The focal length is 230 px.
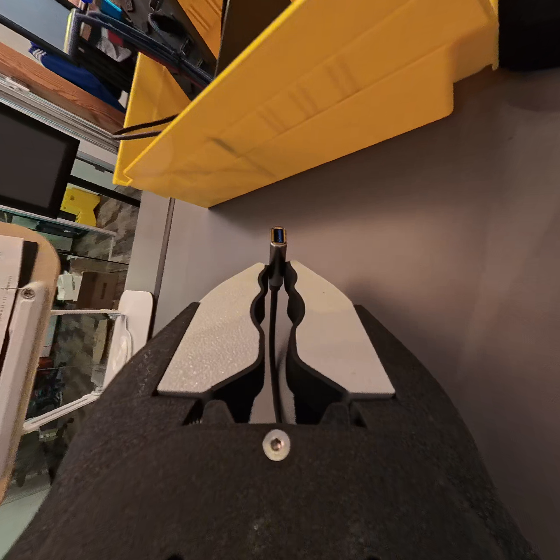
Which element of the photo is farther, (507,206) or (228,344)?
(507,206)

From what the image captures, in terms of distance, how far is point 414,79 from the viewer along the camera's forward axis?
115 millimetres

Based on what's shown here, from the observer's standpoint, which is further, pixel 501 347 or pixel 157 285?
pixel 157 285

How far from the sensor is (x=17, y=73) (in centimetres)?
182.7

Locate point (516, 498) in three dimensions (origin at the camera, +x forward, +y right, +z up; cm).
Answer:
(9.9, 10.0, -9.2)

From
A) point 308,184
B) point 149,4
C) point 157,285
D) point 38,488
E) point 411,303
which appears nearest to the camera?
point 411,303

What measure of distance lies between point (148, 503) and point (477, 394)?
0.14 meters

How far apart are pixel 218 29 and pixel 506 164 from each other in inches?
13.10

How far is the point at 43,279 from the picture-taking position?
0.909 ft

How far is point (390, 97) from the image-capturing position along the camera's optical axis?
126 mm

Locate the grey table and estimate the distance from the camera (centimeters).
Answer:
[424, 242], 13.9 centimeters

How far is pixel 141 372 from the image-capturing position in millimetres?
67

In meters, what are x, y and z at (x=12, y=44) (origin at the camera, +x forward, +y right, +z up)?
(3.064, -3.494, 3.075)

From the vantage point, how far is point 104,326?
9.337 ft

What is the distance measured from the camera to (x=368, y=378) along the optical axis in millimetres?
67

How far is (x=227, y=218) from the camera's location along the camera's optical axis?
10.98 inches

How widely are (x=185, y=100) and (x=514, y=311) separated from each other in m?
0.38

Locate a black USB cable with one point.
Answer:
[273, 348]

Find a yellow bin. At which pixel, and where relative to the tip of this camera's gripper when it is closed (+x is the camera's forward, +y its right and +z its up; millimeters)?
(303, 115), offset (-3, 15, 90)
